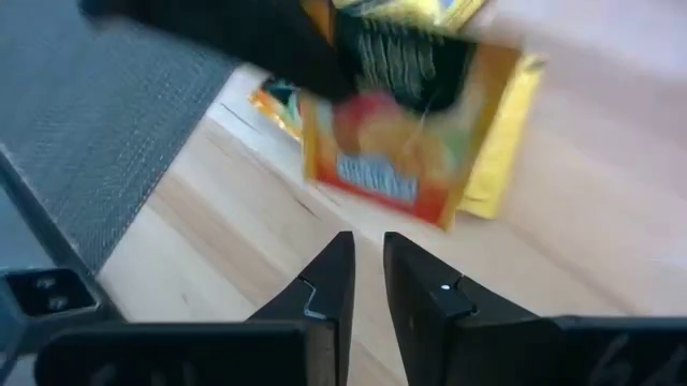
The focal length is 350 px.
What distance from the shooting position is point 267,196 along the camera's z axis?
20.6cm

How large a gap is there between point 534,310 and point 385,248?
3.62 inches

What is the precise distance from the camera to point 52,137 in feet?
0.96

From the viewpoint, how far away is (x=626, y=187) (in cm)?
14.4

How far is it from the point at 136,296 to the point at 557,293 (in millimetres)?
242

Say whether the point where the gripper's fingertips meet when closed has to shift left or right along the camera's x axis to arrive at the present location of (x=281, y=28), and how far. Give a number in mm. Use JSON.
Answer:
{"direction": "left", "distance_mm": 28}

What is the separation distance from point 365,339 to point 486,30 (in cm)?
16.7

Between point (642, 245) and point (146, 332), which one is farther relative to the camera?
point (642, 245)

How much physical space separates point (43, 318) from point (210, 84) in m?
0.17

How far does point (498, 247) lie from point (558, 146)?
0.173 ft

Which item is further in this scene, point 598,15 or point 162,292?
point 162,292

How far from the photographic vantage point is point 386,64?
0.10 metres

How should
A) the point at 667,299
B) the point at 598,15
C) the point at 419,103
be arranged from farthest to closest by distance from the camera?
the point at 598,15
the point at 667,299
the point at 419,103

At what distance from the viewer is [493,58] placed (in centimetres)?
8.7

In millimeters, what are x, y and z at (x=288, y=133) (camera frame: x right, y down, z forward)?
(-31, -35, 208)

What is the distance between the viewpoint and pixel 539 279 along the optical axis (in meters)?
0.15

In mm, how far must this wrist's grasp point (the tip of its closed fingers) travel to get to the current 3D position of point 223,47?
81

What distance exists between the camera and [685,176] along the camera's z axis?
0.14 meters

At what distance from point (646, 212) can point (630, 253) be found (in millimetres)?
18

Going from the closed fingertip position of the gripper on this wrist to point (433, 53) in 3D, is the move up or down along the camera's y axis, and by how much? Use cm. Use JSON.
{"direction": "up", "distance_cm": 5.5}

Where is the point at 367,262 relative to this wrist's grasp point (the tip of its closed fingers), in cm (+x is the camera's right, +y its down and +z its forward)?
(0.3, 1.7, 6.7)

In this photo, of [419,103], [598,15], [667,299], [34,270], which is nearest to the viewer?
[419,103]

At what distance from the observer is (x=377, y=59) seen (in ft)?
0.33

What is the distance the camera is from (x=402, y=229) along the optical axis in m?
0.17

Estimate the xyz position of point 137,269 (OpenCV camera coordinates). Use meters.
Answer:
(-0.135, 0.052, 0.233)

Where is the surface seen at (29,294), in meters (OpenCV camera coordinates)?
(-0.181, 0.060, 0.202)

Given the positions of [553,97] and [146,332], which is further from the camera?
[553,97]
